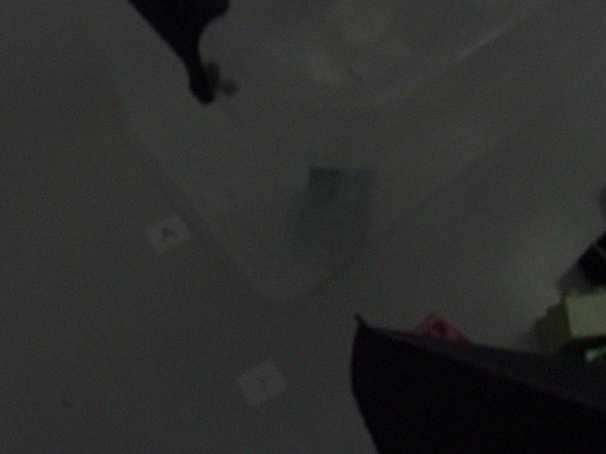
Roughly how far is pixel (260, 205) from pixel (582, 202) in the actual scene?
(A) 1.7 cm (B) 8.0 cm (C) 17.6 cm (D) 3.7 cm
C
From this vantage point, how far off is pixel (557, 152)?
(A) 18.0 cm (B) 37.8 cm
B
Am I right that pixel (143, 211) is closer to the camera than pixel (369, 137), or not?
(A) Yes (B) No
B
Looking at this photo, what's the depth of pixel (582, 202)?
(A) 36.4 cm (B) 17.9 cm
A
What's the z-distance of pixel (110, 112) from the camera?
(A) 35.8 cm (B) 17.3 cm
A
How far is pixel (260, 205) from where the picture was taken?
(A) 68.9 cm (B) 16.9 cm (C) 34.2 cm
C
